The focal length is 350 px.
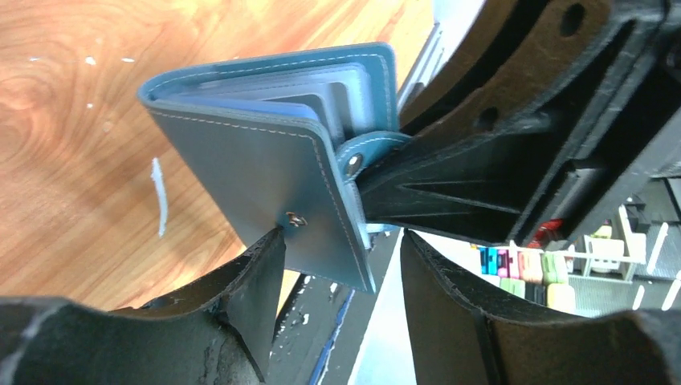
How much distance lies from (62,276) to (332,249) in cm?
9.4

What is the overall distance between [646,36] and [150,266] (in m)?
0.179

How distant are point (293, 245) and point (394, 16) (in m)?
0.356

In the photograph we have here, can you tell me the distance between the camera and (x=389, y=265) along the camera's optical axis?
0.389m

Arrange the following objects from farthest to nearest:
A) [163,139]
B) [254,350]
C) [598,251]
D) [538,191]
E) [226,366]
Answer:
[598,251]
[163,139]
[538,191]
[254,350]
[226,366]

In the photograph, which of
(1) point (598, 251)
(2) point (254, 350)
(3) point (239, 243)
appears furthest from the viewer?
(1) point (598, 251)

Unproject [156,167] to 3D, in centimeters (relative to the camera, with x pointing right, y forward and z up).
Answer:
(-8.1, 14.8, 1.2)

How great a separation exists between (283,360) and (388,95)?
19.0 cm

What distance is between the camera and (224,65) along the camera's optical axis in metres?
0.110

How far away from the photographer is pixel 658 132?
0.091 metres

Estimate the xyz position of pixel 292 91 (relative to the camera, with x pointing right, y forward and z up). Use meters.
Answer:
(-0.017, 0.111, 0.034)

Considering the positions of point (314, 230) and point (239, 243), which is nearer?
point (314, 230)

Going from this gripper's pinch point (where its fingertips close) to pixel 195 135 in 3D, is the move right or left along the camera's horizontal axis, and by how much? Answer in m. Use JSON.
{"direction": "left", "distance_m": 0.046}

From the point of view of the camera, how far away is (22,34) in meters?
0.108

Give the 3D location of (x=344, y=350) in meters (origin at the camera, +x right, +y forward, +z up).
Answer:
(-0.002, 0.296, -0.132)

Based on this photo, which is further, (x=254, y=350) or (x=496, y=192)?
(x=496, y=192)

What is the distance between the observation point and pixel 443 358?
0.280ft

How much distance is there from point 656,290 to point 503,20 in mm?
5103

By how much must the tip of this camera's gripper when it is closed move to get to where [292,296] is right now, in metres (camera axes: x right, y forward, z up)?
(-0.036, 0.088, -0.051)

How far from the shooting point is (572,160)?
4.31 inches

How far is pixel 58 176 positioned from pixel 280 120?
8.6cm

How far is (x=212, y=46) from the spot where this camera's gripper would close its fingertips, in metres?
0.115

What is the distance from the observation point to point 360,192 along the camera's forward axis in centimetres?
14.3

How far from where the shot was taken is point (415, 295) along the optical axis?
0.117 m

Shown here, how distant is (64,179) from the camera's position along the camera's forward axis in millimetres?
118

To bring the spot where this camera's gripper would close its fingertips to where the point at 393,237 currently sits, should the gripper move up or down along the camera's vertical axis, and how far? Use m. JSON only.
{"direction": "down", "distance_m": 0.030}
